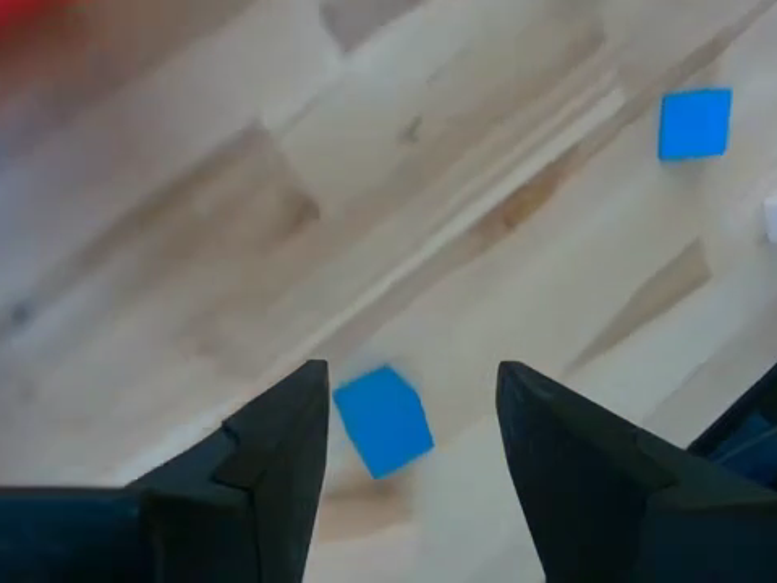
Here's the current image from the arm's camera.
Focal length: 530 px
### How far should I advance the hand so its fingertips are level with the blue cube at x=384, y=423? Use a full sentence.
In the pointing direction, the distance still to close between the jaws and the blue cube at x=384, y=423 is 109 mm.

